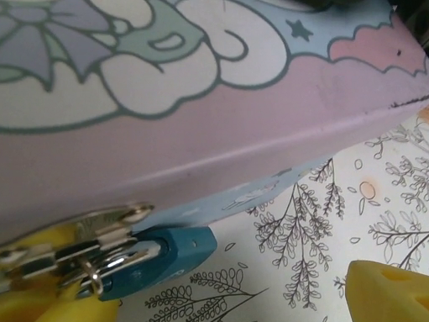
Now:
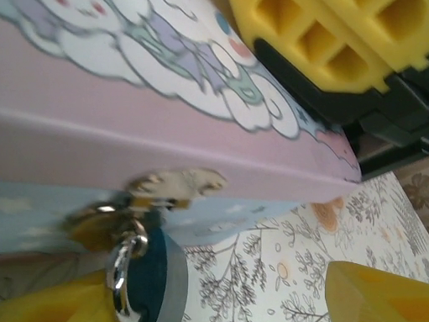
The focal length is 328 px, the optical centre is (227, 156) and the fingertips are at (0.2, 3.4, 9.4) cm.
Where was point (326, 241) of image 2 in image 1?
out of view
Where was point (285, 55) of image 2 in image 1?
out of view
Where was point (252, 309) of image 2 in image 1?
[328, 242]
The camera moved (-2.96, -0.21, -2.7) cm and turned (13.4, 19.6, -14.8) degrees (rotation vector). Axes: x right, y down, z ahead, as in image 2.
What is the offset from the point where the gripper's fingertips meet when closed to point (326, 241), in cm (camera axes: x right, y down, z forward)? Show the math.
Same point in image 1: out of view, so can't triangulate
Estimated depth: about 24.4 cm
Right of the camera = (x - centre x) * depth / focal length = (326 - 227) * 24.4 / 328 = 7.4 cm
Down from the camera = (y - centre y) * depth / focal length = (241 - 156) * 24.4 / 328 = 6.3 cm
Offset = (right, down, depth) - fingertips = (7.4, 6.3, 24.4) - (0.2, 3.4, 9.4) = (7.2, 2.9, 15.0) cm
Would the fingertips close on that exact spot? no
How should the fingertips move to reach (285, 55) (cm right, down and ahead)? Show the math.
Same point in image 1: out of view, so can't triangulate
Estimated depth: about 9.2 cm
Right of the camera = (x - centre x) * depth / focal length = (285 - 227) * 9.2 / 328 = 1.6 cm
Down from the camera = (y - centre y) * depth / focal length = (55 - 156) * 9.2 / 328 = -2.8 cm
Offset = (right, down, depth) - fingertips = (1.6, -2.8, 9.2) - (0.2, 3.4, 9.4) = (1.4, -6.2, -0.2) cm
Would the fingertips close on that exact spot? no
